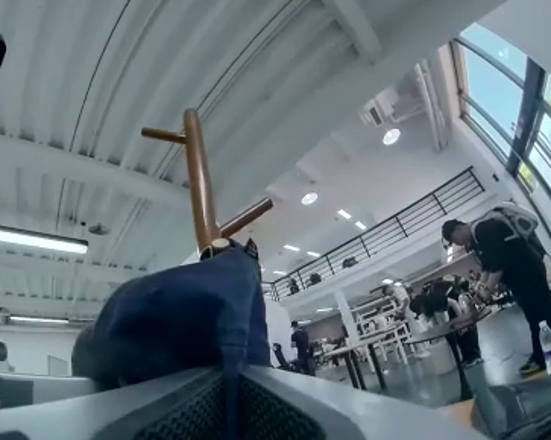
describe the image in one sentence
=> A low, tilted view past grey gripper parts shows dark blue fabric and a brown wooden post with side pegs, with people standing around tables in a large white hall with a railed upper level.
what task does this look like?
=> Possibly handling fabric near a wooden rack
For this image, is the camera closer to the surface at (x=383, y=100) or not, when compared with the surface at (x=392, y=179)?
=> Yep.
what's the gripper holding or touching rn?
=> It seems to be touching or holding a dark blue fabric item between its grey jaws.
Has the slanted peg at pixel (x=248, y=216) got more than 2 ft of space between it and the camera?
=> Nope.
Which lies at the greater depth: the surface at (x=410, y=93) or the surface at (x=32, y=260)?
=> surface at (x=410, y=93)
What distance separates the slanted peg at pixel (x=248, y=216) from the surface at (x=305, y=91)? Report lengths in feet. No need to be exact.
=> 6
